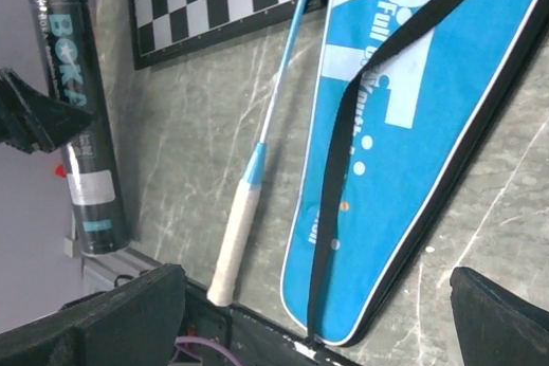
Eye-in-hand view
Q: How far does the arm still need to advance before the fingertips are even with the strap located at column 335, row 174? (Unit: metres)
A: about 0.218 metres
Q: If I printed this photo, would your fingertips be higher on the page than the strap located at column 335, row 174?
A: no
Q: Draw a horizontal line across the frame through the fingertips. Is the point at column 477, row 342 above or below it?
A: below
